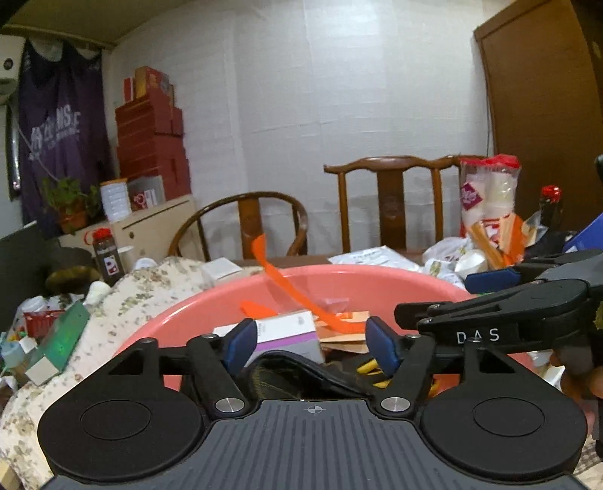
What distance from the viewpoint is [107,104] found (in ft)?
4.062

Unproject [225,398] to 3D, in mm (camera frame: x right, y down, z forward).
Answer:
(-22, 36, 62)

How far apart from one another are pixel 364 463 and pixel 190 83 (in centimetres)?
176.3

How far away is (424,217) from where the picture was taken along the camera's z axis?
1.429 m

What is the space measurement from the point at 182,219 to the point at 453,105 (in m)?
1.568

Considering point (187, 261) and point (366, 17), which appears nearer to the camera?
point (187, 261)

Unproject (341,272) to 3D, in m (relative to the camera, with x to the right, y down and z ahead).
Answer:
(0.037, 0.023, 0.360)

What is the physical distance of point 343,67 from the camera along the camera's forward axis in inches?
46.67

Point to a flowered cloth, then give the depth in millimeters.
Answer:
(124,298), 449 millimeters

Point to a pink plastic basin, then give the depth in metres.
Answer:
(362, 279), 0.346 metres

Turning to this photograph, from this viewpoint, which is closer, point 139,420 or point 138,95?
point 139,420

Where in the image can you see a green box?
(60,343)

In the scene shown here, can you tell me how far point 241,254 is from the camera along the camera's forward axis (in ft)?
5.022

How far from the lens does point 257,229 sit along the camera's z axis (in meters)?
1.427

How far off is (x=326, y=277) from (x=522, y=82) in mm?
1433

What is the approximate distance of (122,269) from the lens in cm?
63.5

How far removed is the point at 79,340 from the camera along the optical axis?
1.007 feet

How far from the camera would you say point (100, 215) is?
3.268 ft

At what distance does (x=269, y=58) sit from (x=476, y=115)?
1.181 m
